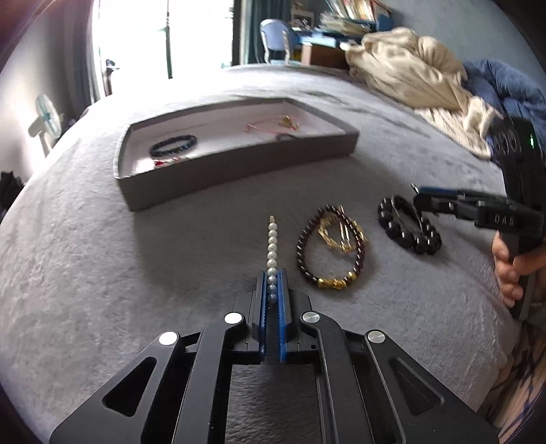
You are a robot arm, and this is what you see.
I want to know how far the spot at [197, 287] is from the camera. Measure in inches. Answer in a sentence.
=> The distance between the lens and the spot at [197, 287] is 5 in.
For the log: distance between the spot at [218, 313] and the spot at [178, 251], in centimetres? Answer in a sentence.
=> In the real scene, the spot at [218, 313] and the spot at [178, 251] are separated by 6 cm, point to point.
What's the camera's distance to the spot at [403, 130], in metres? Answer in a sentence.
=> In camera coordinates, the spot at [403, 130] has a depth of 0.43 m.
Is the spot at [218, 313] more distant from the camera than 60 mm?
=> yes
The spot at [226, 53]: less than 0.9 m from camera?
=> no
